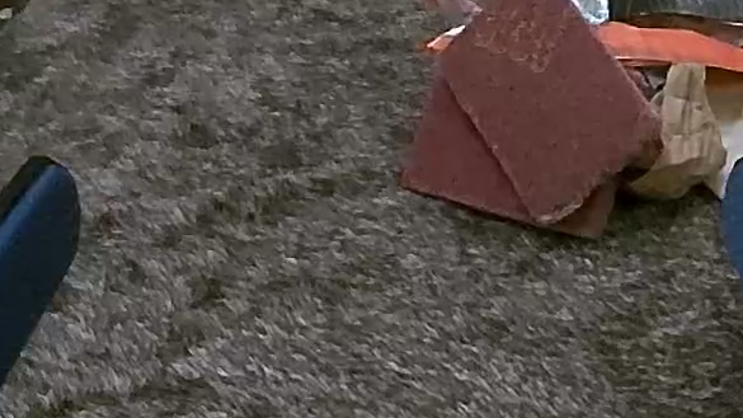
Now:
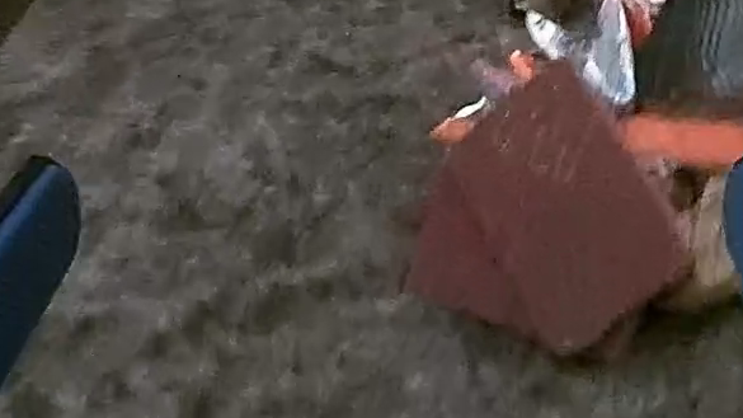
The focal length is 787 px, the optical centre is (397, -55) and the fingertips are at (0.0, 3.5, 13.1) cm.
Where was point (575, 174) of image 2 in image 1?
[551, 61]
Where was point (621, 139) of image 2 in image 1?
[593, 32]
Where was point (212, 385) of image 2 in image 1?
[222, 268]
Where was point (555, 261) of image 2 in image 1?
[536, 143]
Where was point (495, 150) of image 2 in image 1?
[479, 47]
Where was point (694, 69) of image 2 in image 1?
out of view
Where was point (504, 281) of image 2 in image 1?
[490, 164]
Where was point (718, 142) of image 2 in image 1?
[682, 45]
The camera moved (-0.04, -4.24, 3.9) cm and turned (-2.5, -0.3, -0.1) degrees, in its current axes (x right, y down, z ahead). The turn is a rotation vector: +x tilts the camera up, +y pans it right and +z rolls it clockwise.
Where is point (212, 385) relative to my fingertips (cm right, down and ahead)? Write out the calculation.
In image 1: (222, 268)
Lens distortion: too large to triangulate
Estimated depth ≈ 22.8 cm
Right of the camera ≈ -6.2 cm
Down from the camera ≈ 14.7 cm
Offset = (right, down, depth) - fingertips = (-6.2, 14.7, 22.8) - (0.0, 3.5, 13.1) = (-6.2, 11.2, 9.7) cm
Would closing now pinch that exact spot? no
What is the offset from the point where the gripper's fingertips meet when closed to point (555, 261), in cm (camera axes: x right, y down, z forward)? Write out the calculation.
In image 1: (536, 143)
Lens distortion: too large to triangulate
Estimated depth ≈ 22.8 cm
Right of the camera ≈ 4.9 cm
Down from the camera ≈ 9.8 cm
Offset = (right, down, depth) - fingertips = (4.9, 9.8, 22.8) - (0.0, 3.5, 13.1) = (4.9, 6.3, 9.7) cm
Would closing now pinch that exact spot? no
